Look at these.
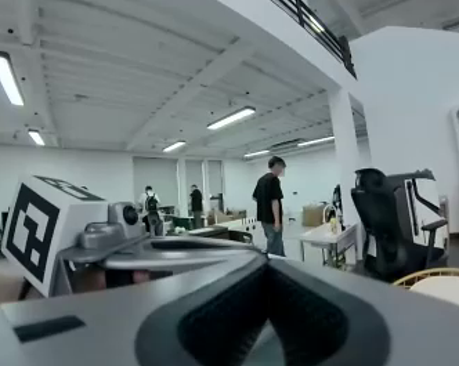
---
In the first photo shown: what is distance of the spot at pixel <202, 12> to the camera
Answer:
1.27 m
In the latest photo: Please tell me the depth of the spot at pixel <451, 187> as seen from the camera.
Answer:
1.79 m
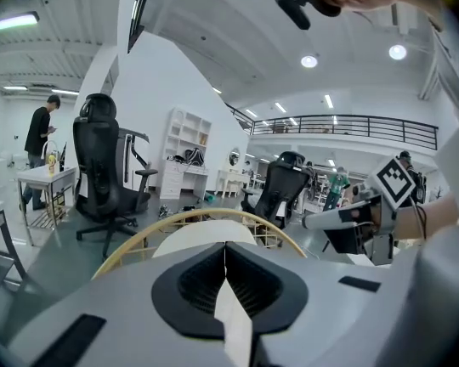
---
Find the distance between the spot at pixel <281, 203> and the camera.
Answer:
1.17 m
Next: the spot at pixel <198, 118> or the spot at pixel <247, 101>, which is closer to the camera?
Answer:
the spot at pixel <198, 118>
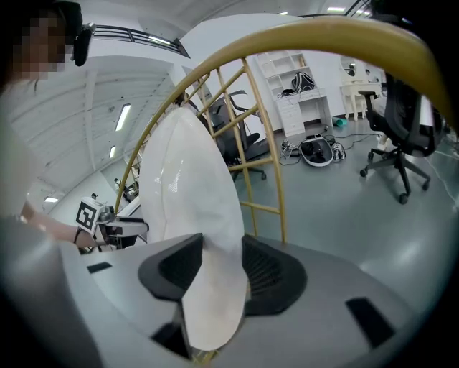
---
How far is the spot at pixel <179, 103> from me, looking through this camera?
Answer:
0.85 m
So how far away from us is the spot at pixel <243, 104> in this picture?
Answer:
1.29 m
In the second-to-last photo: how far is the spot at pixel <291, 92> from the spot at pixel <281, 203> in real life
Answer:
6.06 m
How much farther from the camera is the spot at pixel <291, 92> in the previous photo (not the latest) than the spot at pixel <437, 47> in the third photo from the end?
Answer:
3.07 m
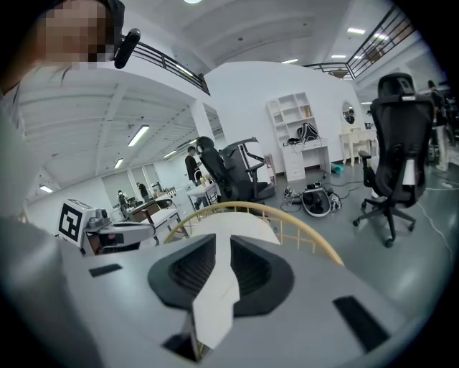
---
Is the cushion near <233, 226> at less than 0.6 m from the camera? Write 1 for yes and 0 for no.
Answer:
1
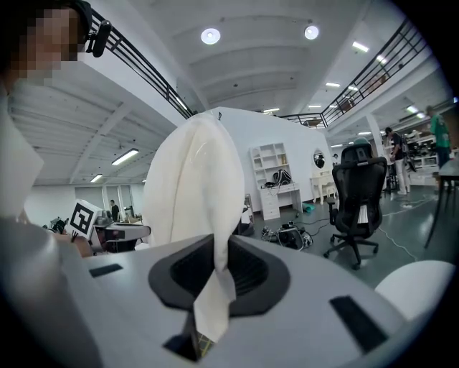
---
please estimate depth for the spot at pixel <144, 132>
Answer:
1.93 m
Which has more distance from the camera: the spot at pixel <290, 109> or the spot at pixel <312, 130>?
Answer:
the spot at pixel <290, 109>
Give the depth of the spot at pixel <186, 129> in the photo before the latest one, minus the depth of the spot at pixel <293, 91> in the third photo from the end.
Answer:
2.36 m
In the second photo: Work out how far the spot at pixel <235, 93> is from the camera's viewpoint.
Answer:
6.57 m
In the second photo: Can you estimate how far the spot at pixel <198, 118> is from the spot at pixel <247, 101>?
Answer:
5.22 m
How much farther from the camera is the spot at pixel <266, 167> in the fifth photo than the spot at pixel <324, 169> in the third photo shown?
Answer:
1.94 m
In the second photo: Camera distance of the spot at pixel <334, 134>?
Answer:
3.36 m
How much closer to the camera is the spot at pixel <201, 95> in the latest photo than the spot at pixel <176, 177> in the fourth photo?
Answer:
1.82 m
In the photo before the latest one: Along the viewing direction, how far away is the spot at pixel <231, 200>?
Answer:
1.07 m
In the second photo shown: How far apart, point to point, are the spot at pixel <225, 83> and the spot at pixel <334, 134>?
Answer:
5.83 m
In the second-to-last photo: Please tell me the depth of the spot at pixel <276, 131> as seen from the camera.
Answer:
2.14 m
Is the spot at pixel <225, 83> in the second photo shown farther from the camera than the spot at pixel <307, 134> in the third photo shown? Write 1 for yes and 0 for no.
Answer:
1
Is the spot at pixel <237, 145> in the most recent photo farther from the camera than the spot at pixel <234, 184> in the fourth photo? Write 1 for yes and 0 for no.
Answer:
1
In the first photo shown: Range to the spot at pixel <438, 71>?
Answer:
1.70 m
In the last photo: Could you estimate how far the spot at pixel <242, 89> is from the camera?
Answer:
4.47 m
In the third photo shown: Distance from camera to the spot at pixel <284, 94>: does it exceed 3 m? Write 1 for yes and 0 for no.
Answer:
0
